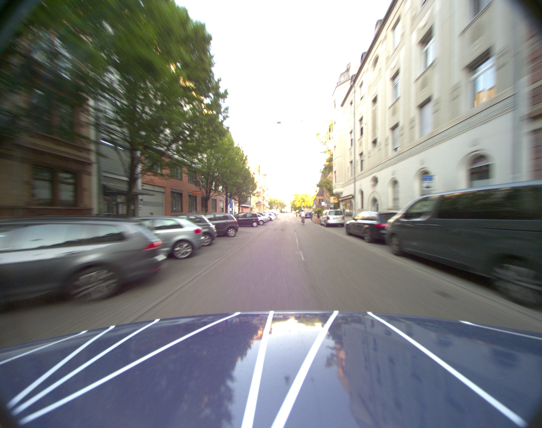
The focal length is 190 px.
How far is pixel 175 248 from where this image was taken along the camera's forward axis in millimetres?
6169

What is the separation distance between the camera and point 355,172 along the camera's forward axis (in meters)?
21.1

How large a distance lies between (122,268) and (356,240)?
9691 mm

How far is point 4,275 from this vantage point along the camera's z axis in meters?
2.71

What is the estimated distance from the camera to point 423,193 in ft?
35.7

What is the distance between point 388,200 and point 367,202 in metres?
3.92

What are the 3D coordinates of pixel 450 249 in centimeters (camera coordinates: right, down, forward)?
(370, 69, 394)

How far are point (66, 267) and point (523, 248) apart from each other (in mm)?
6951

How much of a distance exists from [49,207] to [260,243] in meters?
11.5

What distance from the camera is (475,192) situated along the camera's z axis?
8028 mm

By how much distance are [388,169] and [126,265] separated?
1623 cm

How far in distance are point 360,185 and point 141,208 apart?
2089 centimetres

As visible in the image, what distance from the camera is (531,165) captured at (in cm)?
575

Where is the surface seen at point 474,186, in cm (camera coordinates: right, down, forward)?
(859, -123, 806)

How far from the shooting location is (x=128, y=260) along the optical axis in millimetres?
3530

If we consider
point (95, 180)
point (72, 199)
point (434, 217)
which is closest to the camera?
point (434, 217)

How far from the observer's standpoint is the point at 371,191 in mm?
17183

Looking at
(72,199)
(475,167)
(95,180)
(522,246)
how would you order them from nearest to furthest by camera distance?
(522,246)
(475,167)
(72,199)
(95,180)

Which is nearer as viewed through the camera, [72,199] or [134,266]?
[134,266]

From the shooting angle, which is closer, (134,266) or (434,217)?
(134,266)

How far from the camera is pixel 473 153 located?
768 centimetres

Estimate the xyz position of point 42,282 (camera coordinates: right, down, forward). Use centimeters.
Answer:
(-351, 100, 290)

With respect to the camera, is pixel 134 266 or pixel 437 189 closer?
pixel 134 266
